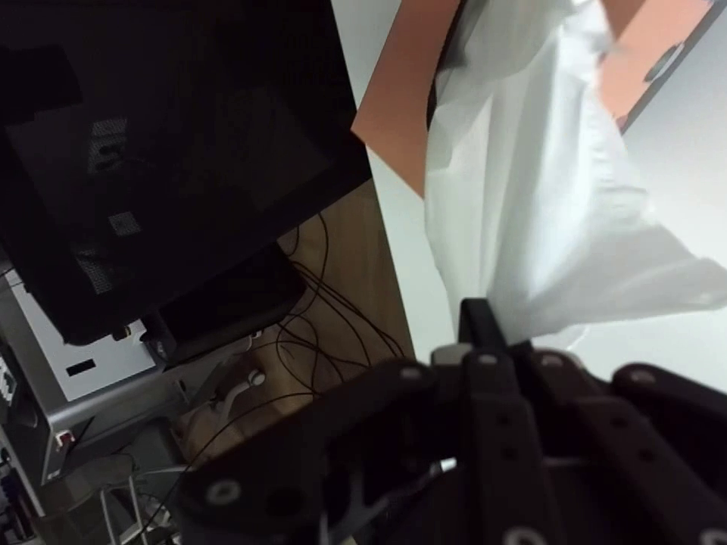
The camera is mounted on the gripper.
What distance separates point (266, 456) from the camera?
About 94 mm.

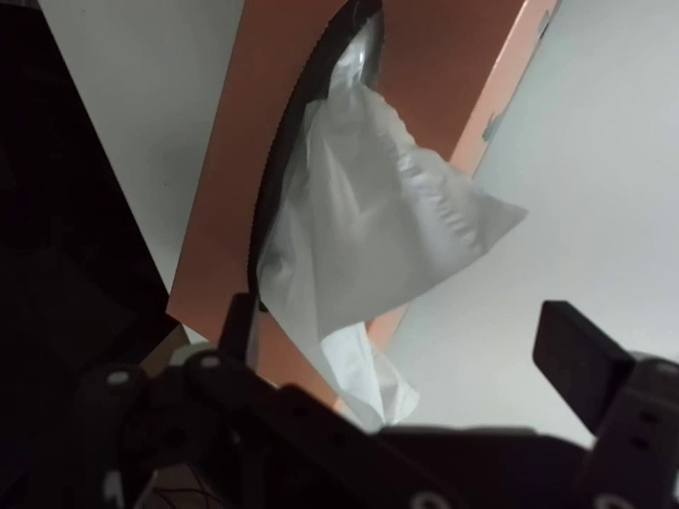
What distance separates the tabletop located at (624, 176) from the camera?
About 300 mm.

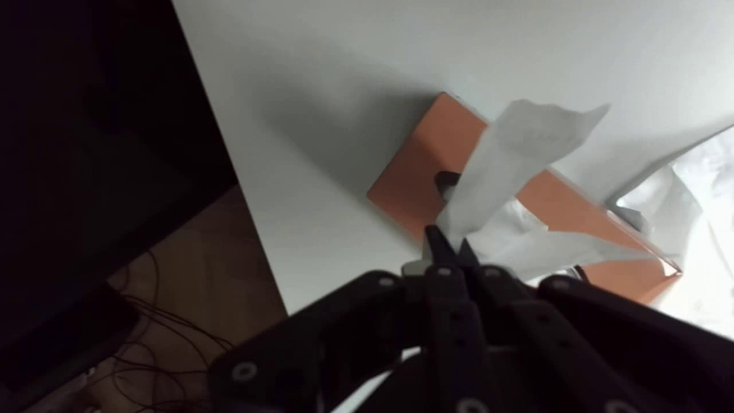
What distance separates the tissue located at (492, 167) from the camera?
About 160 mm.

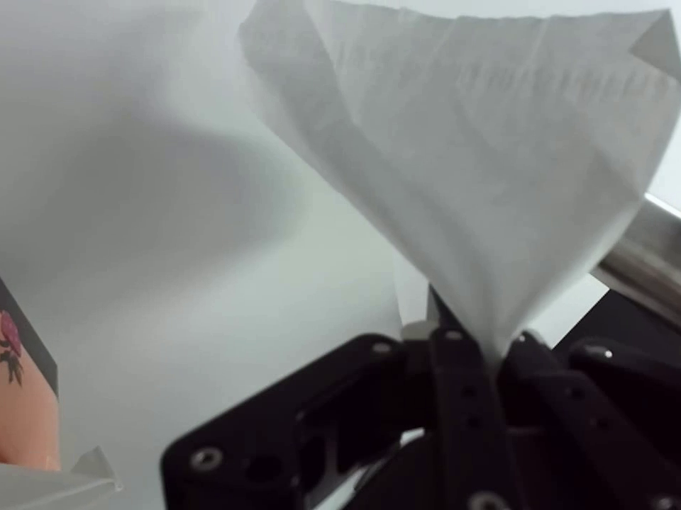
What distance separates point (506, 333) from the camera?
About 127 mm.

